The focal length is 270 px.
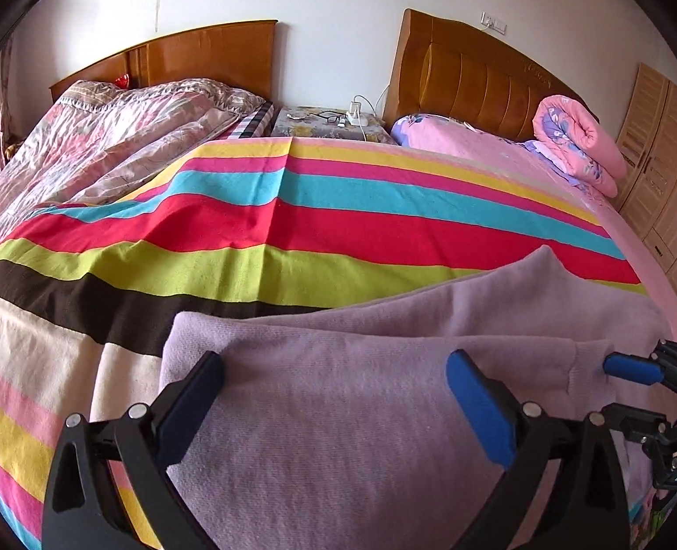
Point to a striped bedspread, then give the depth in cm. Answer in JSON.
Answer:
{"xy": [318, 217], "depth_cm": 23.3}

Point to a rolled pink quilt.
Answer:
(578,142)

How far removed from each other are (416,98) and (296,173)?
1.226 meters

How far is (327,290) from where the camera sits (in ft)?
0.585

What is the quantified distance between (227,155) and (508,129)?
5.286 feet

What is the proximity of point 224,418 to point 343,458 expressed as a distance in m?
0.050

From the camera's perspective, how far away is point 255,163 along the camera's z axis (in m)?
0.290

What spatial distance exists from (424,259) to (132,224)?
0.273 metres

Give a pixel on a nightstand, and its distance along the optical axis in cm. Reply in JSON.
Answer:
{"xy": [328, 125], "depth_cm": 103.6}

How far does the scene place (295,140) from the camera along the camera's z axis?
0.344 meters

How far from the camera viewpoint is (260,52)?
0.944m

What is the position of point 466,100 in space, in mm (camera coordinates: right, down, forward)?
(675, -916, 1095)

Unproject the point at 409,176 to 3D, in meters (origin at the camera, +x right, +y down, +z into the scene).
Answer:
(0.089, -0.123, 0.315)

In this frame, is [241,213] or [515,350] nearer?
[515,350]

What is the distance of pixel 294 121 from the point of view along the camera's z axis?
3.395 feet

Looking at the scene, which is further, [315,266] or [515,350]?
[315,266]

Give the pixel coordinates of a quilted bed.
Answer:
[116,129]

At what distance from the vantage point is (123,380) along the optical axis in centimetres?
11.2

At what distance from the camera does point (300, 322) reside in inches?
5.27

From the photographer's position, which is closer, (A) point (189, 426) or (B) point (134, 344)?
(A) point (189, 426)

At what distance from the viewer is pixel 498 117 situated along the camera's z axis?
3.776 ft
